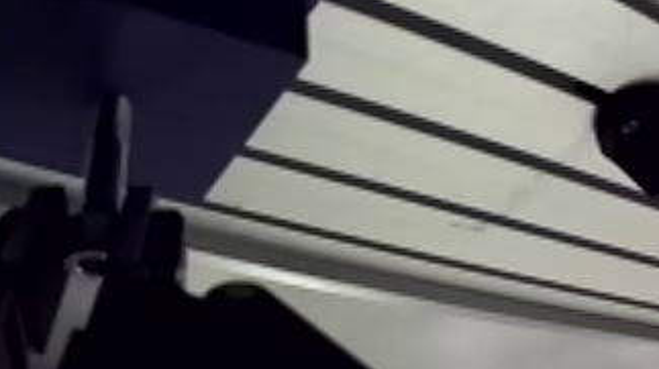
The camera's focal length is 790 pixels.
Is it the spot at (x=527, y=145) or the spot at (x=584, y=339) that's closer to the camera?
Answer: the spot at (x=527, y=145)
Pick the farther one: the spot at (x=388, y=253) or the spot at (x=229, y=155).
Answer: The spot at (x=388, y=253), it's more distant.
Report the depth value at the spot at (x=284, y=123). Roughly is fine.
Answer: That's 13 inches.
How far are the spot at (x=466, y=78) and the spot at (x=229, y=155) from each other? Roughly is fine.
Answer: Roughly 5 inches in a straight line.
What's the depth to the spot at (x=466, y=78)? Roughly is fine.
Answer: I'd estimate 12 inches.
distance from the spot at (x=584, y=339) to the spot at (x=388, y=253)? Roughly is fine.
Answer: About 7 inches.
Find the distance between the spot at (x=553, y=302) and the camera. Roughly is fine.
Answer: Estimated at 19 inches.
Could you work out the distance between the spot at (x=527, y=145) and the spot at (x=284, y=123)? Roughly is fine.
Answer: Close to 4 inches.
